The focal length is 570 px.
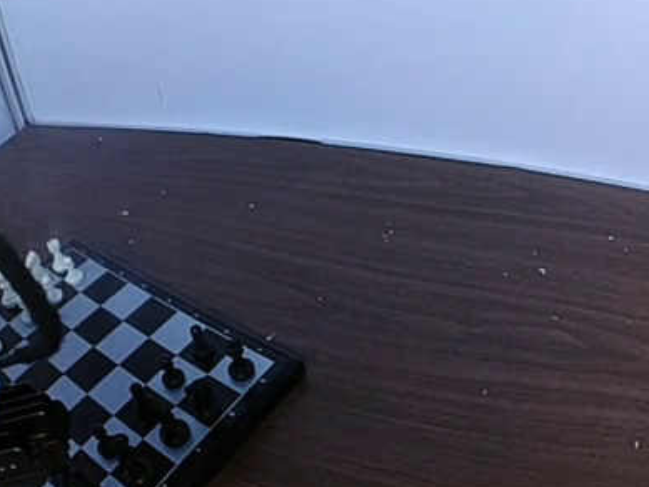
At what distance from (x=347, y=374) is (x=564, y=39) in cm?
38.5

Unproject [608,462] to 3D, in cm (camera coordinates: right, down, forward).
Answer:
(17.0, 13.3, 29.4)

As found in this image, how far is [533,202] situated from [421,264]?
14.3 centimetres

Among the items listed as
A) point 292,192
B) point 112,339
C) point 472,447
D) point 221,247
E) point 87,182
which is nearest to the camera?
point 472,447

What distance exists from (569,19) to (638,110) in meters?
0.120

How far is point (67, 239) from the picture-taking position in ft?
1.783

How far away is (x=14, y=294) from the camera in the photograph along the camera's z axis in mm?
442

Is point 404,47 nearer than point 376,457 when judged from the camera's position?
No

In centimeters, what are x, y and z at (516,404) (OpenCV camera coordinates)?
(12.2, 10.4, 33.9)

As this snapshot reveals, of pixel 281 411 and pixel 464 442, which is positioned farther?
pixel 281 411

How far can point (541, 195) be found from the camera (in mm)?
522

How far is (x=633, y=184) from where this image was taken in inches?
21.73

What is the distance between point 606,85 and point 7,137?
89.3 cm

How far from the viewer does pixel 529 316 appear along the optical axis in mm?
399

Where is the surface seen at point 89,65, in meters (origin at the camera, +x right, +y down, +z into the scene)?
(-0.344, -0.256, 0.748)

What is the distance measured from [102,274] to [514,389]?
34.4 cm

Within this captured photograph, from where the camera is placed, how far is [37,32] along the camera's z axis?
0.749m

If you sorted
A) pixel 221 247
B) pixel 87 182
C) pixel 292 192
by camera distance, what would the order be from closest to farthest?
pixel 221 247, pixel 292 192, pixel 87 182

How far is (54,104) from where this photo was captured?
0.820 m

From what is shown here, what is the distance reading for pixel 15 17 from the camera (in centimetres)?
74.7

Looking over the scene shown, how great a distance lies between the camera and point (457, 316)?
1.341 feet

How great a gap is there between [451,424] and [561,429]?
71 millimetres

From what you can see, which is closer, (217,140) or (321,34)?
(321,34)
